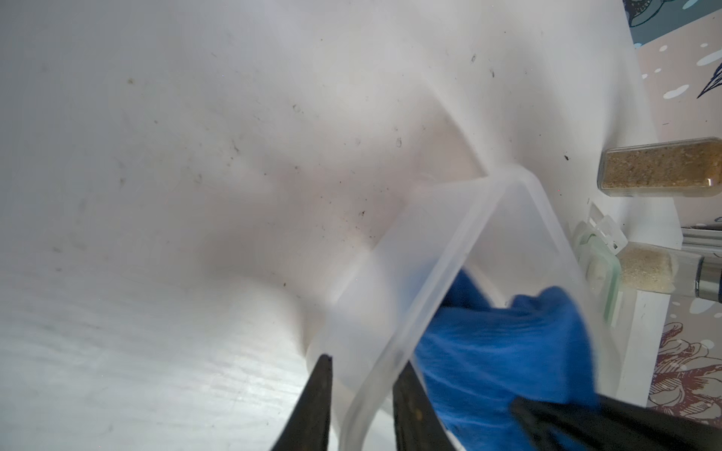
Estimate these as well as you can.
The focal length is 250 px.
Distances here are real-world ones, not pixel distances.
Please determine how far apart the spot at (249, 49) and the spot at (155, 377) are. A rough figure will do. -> 5 inches
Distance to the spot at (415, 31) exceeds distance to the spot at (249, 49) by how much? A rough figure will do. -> 2 inches
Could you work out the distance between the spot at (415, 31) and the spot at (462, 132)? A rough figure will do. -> 3 inches
